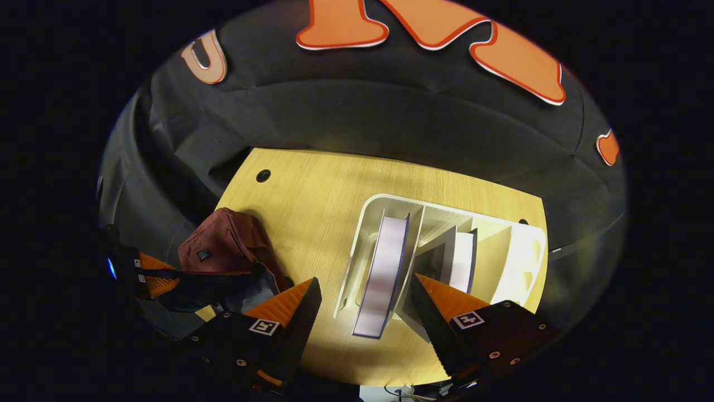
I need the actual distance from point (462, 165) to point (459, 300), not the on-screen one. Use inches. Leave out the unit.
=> 15.1
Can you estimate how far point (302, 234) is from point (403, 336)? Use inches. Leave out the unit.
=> 15.0
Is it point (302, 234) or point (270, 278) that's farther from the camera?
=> point (302, 234)
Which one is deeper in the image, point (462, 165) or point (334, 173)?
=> point (334, 173)
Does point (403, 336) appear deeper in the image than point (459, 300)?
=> yes
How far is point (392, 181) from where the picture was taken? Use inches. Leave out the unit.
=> 18.8
